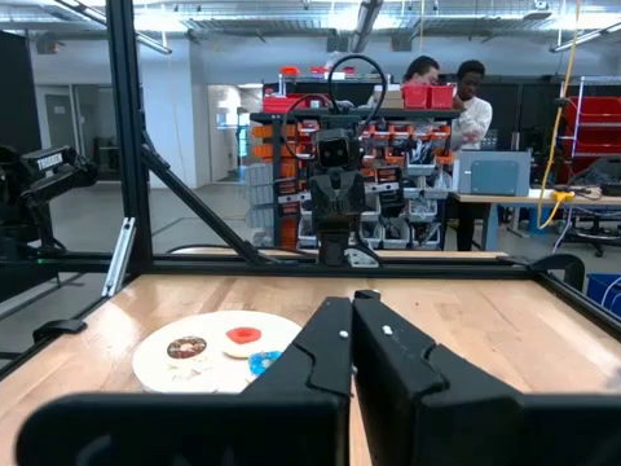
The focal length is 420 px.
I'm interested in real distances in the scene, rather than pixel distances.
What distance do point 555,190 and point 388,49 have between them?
3177 mm

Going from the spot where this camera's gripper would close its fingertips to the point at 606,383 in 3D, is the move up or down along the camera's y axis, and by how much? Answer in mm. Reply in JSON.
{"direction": "down", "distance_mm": 139}

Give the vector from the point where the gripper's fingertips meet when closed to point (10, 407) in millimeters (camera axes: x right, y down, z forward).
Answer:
(-296, 147, 286)

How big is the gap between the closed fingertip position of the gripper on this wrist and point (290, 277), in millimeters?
649

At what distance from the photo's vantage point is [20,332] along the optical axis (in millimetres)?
2305

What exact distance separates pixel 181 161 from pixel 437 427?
5.05 m

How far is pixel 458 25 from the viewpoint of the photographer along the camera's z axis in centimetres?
451.9

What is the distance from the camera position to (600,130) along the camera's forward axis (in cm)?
350.9

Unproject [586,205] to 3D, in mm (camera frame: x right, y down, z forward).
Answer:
(1346, -136, 2042)

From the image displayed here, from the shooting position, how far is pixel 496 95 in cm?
418.1

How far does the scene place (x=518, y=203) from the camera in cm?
203.2

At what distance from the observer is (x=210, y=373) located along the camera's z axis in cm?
44.2

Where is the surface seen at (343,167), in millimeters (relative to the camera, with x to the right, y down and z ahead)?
(46, -92, 595)

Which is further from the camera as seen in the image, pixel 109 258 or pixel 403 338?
pixel 109 258

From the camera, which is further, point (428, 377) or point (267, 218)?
point (267, 218)

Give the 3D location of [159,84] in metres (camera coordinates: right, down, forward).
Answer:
(-1.720, -1.689, 4.774)

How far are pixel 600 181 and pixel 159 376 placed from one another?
291.9cm

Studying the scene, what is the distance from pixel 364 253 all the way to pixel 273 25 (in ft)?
15.25

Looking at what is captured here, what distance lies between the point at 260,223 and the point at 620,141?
10.075 ft

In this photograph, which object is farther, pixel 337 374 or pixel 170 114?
pixel 170 114

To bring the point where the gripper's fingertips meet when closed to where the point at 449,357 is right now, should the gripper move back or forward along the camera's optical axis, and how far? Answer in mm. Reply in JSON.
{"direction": "back", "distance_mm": 40}

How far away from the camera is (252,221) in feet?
9.04

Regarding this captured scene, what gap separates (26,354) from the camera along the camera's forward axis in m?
0.49

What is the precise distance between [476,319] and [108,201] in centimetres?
439.4

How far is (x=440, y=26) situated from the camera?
4558 millimetres

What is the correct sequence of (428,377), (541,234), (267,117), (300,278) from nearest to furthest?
(428,377), (300,278), (267,117), (541,234)

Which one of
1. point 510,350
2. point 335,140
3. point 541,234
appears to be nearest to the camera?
point 510,350
